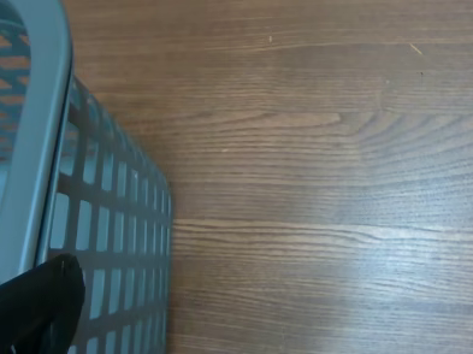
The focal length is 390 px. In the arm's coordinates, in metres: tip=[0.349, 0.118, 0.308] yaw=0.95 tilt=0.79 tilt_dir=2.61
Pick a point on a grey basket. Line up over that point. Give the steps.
Grey basket: at (31, 184)
Spot straight below the gripper: (307, 275)
Offset right in the picture ≈ -0.099 m
Offset up in the picture ≈ 0.031 m
Picture right, in the arm's axes = (cos(yaw), sin(yaw)) = (cos(0.95), sin(0.95)) = (0.582, 0.813)
Picture up, in the arm's axes = (-sin(yaw), cos(yaw)) = (-0.813, 0.582)
Move = offset right × picture right + offset up × picture up = -0.099 × (0.582, 0.813) + 0.031 × (-0.813, 0.582) = (-0.083, -0.062) m
Goal = tip + move = (0.349, 0.118) + (-0.083, -0.062) = (0.266, 0.056) m
Length of the move = √((-0.083)² + (-0.062)²) = 0.104 m
Already lined up (within 0.02 m)? 0.104 ≥ 0.02, so no
